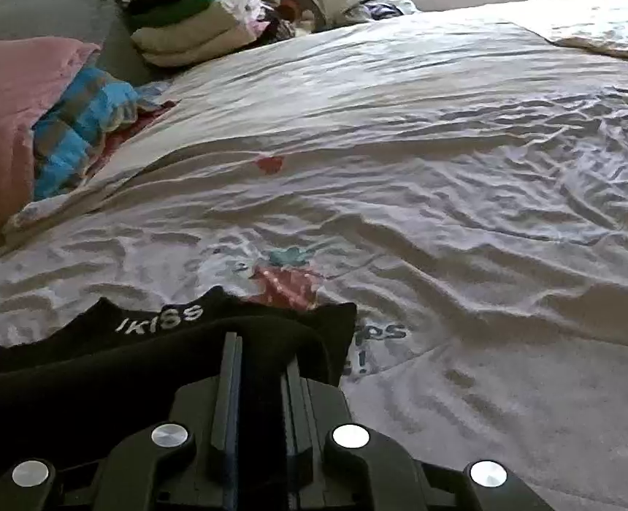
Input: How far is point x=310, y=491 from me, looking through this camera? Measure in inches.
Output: 2.7 in
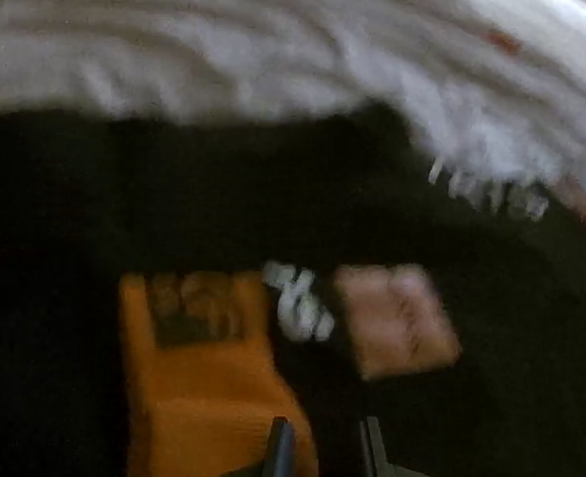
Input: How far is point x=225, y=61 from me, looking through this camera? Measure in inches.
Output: 11.4 in
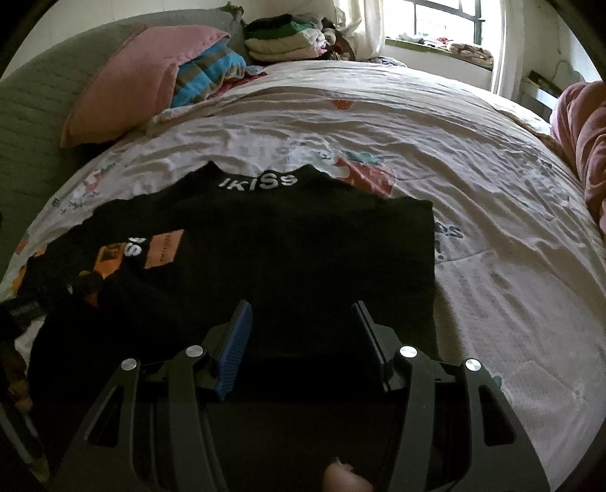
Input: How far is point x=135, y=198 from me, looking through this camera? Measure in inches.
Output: 10.8 in
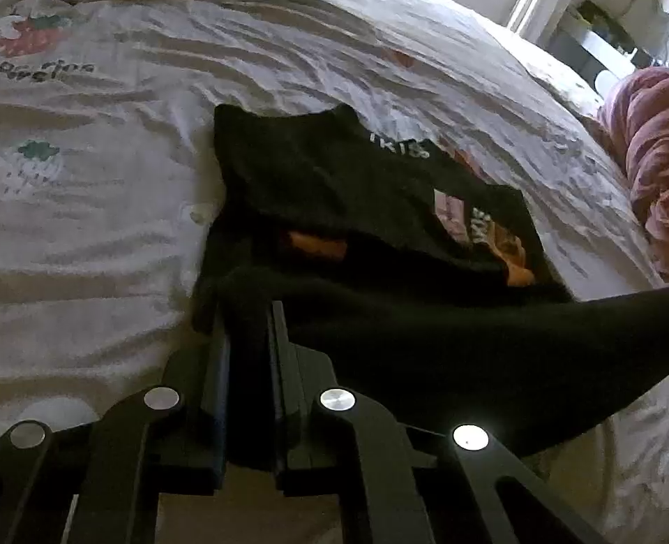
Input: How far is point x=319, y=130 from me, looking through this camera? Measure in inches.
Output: 17.5 in
